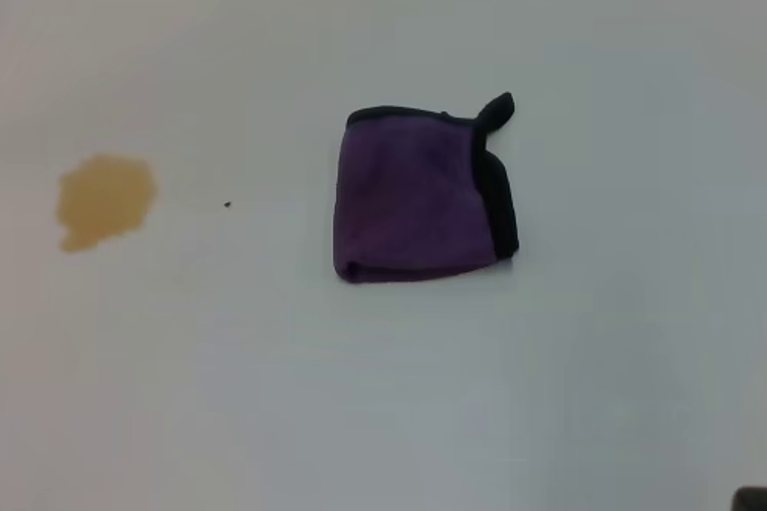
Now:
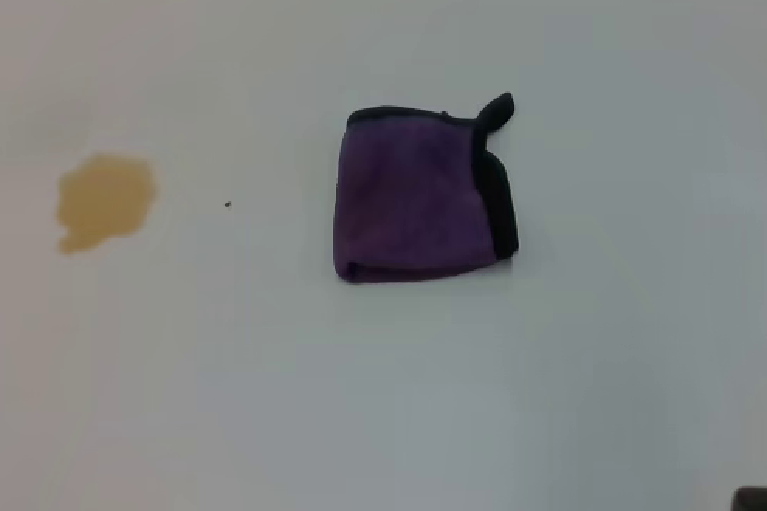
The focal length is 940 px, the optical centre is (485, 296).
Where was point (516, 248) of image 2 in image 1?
[517, 248]
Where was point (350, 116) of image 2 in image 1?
[350, 117]
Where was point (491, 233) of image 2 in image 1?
[491, 232]
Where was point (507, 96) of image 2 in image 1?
[507, 96]
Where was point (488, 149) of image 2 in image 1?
[488, 149]
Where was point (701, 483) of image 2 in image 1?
[701, 483]
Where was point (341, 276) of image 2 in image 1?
[341, 276]
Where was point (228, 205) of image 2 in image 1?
[227, 204]
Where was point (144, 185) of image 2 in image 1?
[144, 185]
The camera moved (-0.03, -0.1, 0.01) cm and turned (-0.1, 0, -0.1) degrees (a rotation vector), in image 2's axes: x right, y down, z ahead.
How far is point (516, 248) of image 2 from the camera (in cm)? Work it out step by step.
Same point in image 1: (517, 248)
Lens distortion: small
With the camera's turn undone = (517, 248) rotated by (0.1, 0, 0.1) degrees = (517, 246)
Parallax in y = 246 - 248 = -2 px, too small to triangulate
Estimated depth: about 56.5 cm
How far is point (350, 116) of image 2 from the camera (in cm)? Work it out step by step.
Same point in image 1: (350, 117)
Lens distortion: small
With the camera's turn undone = (350, 117) rotated by (0.1, 0, 0.1) degrees = (350, 115)
Parallax in y = 115 - 116 = -1 px, too small to triangulate
Estimated depth: about 61.9 cm
